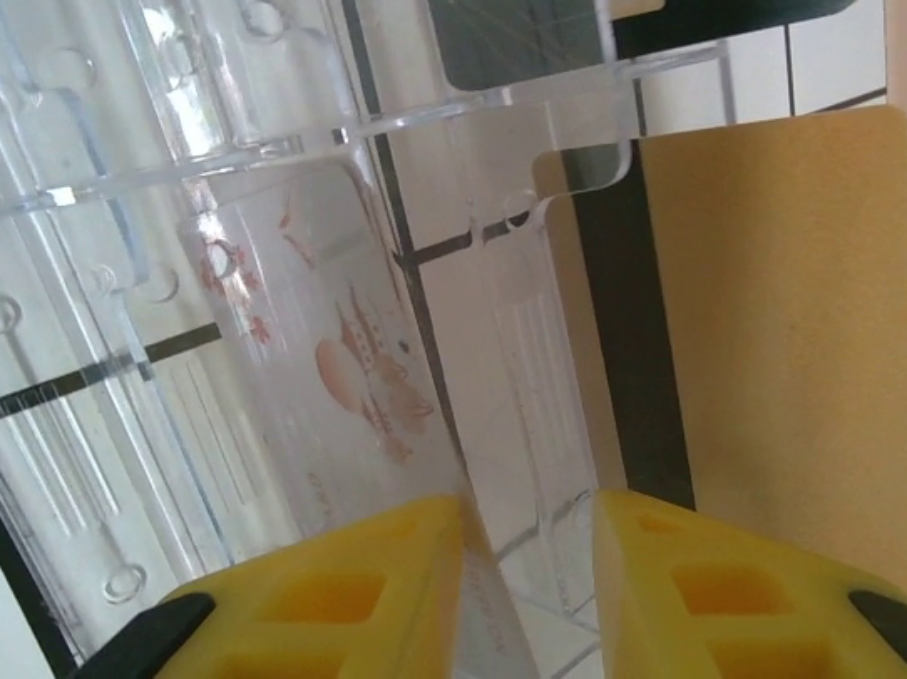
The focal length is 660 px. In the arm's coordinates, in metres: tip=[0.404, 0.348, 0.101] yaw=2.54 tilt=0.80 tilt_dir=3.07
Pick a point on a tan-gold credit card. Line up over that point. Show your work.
Tan-gold credit card: at (782, 362)
Spot straight below the gripper: (288, 408)
Gap right in the image ≈ 0.034 m
Gap up in the image ≈ 0.022 m
Image right, in the arm's axes = (cos(yaw), sin(yaw)) = (cos(2.54), sin(2.54)) = (-0.824, 0.566)
Image up, in the arm's axes = (-sin(yaw), cos(yaw)) = (-0.566, -0.824)
Move = gap right * image right + gap up * image up = 0.034 * (-0.824, 0.566) + 0.022 * (-0.566, -0.824) = (-0.040, 0.001) m
New position = tip + move = (0.404, 0.348) + (-0.040, 0.001) = (0.364, 0.349) m
Distance to move = sqrt((-0.040)^2 + 0.001^2) = 0.040 m
Lined up before the move (within 0.02 m)? 0.040 >= 0.02, so no
